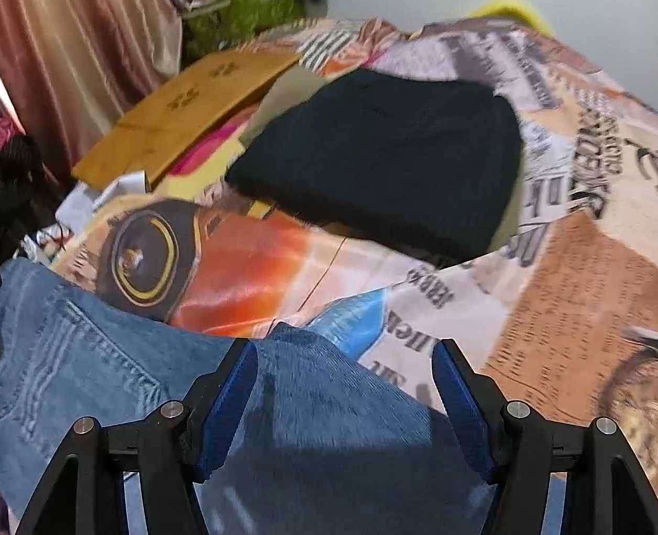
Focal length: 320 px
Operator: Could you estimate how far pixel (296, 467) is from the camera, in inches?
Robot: 4.7 inches.
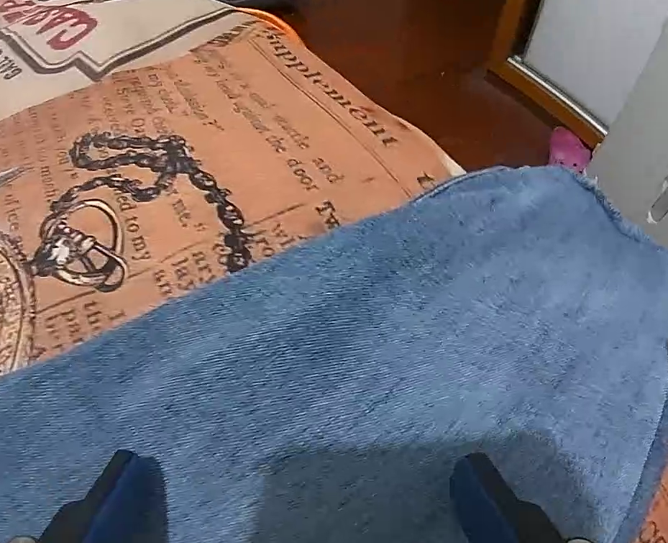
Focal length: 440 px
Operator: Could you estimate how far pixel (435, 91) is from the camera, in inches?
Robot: 42.4 inches.
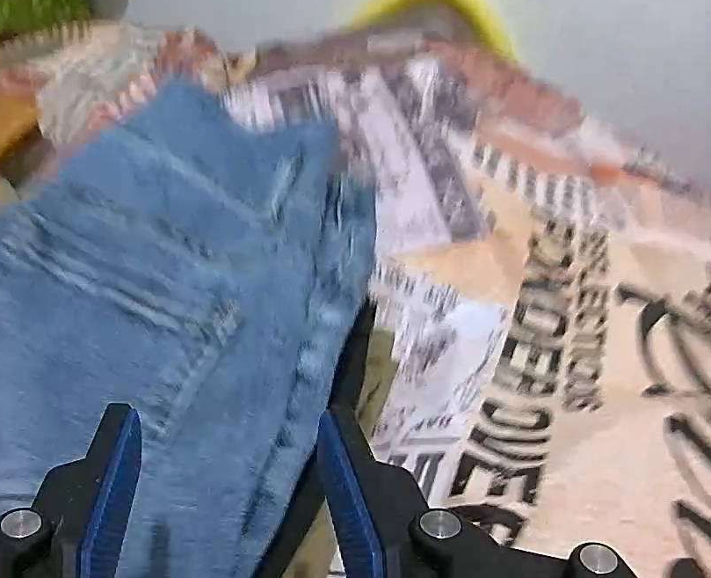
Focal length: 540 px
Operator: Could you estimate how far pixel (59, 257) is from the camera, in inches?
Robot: 8.8 inches.
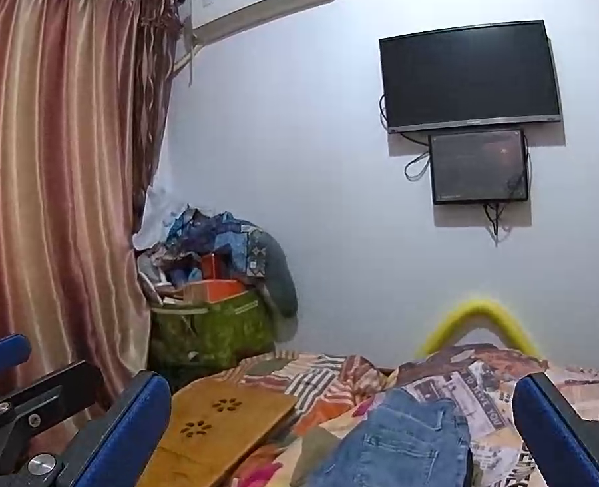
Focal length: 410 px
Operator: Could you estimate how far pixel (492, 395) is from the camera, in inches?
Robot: 30.0 inches.
